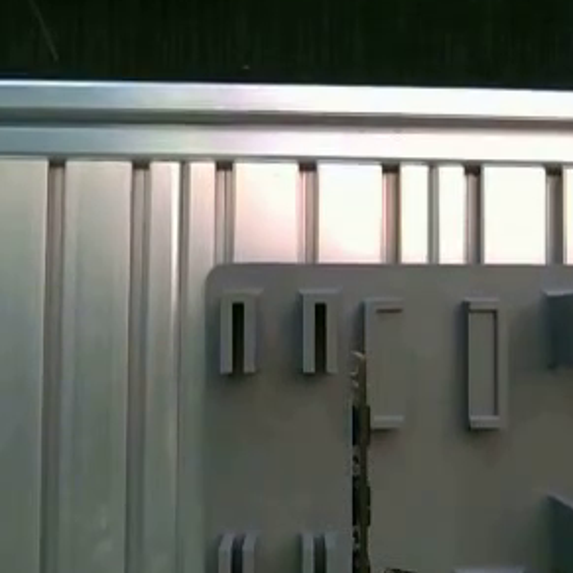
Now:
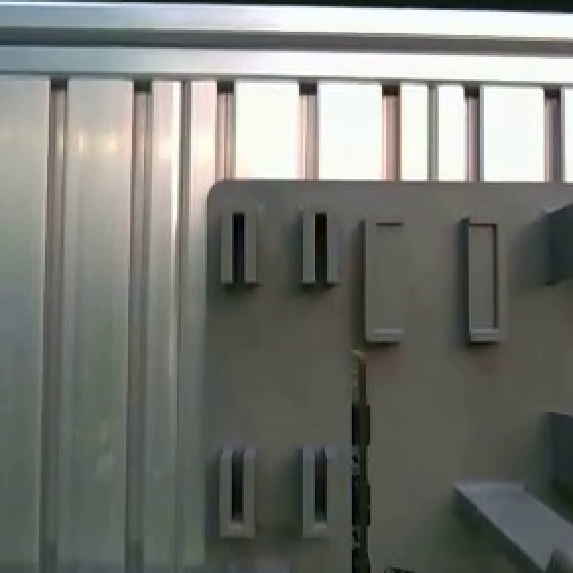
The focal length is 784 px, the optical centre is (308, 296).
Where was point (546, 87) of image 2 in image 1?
[547, 166]
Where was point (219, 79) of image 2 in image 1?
[218, 160]
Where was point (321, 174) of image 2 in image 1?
[321, 256]
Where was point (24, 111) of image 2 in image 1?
[22, 192]
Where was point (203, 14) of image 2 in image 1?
[202, 94]
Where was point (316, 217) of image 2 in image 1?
[315, 307]
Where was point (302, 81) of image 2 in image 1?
[301, 161]
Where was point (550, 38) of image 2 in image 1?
[551, 117]
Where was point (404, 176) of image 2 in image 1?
[404, 257]
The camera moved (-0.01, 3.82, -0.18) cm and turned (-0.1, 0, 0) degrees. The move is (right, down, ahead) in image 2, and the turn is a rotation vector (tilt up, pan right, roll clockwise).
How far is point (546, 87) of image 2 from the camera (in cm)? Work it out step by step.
Same point in image 1: (547, 166)
Lens distortion: small
Without the rotation = (547, 166) rotated by (0.1, 0, 0) degrees = (547, 165)
Shift in y = 165 - 87 = 78 px
Pixels from centre = 165 - 296 = -131 px
Depth = (focal length * move down - pixels from centre * move ahead) / shift = (784 * 3.82 - (-131) * (-0.18)) / 78 = (2994.88 - 23.58) / 78 = 2971.3 / 78 = 38.1 cm
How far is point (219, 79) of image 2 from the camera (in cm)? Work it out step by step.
Same point in image 1: (218, 160)
Lens distortion: small
Without the rotation = (218, 160) rotated by (0.1, 0, 0) degrees = (218, 159)
Shift in y = 159 - 79 = 80 px
Pixels from centre = 159 - 296 = -137 px
Depth = (focal length * move down - pixels from centre * move ahead) / shift = (784 * 3.82 - (-137) * (-0.18)) / 80 = (2994.88 - 24.66) / 80 = 2970.22 / 80 = 37.1 cm
